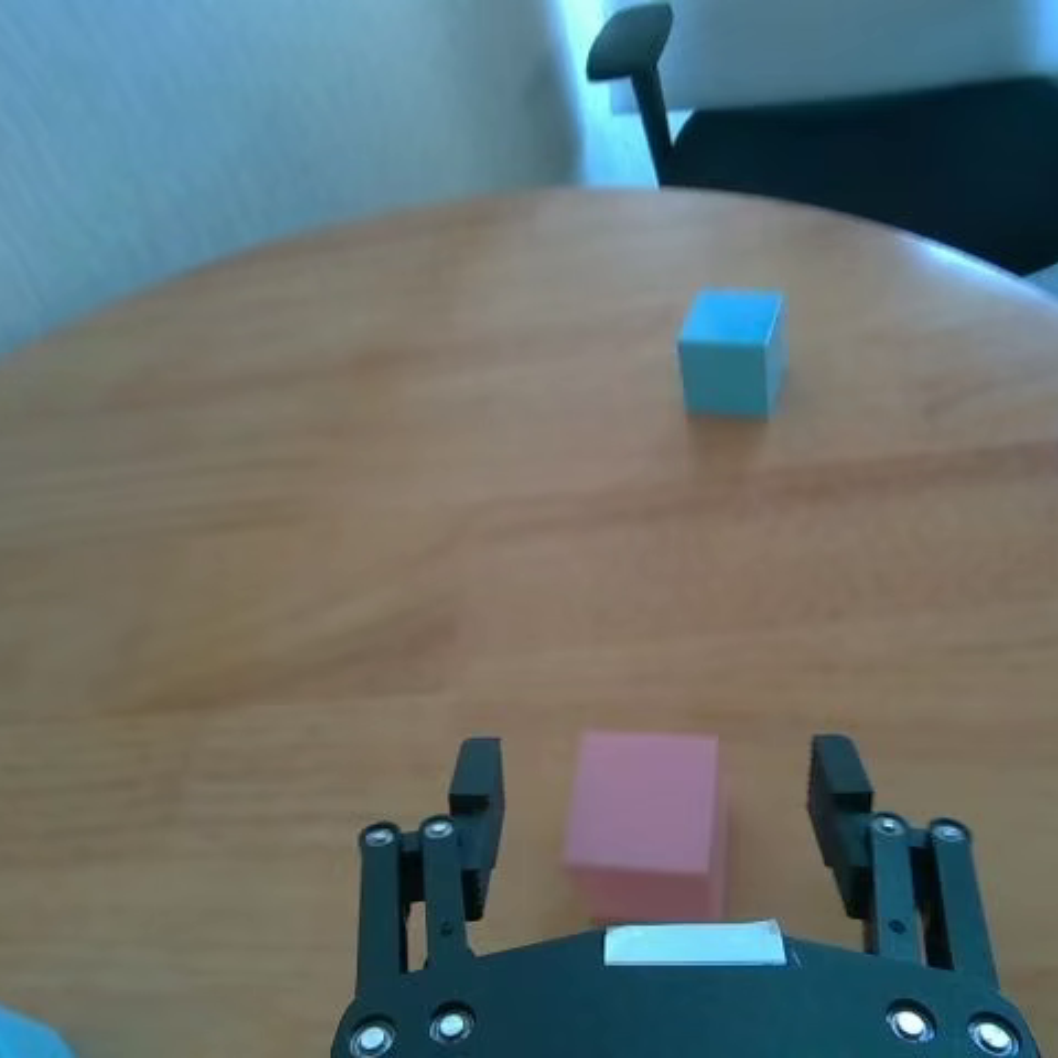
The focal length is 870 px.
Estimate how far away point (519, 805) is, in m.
0.22
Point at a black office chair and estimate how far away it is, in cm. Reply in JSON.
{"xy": [878, 131], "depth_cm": 114.3}
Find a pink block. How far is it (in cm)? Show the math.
Pixel: (646, 818)
Edges: (567, 824), (724, 829)
Size in pixels = √((724 - 567)² + (829 - 824)²) = 157 px
True size ≈ 3.2 cm
Depth = focal length × true size / size in pixels = 870 × 3.2 / 157 = 17.7 cm
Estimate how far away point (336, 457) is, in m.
0.33
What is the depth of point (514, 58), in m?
1.02
